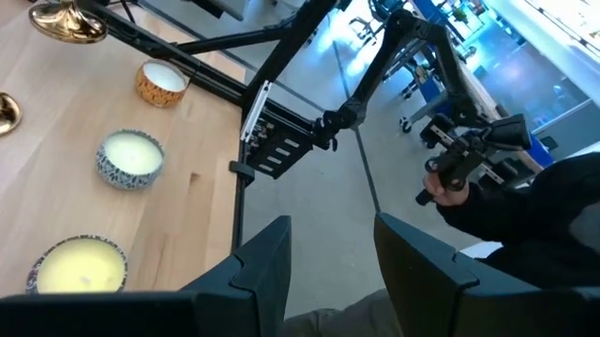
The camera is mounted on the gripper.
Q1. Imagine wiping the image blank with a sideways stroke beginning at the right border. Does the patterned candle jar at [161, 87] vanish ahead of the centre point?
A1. no

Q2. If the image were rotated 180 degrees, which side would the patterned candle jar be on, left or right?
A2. right

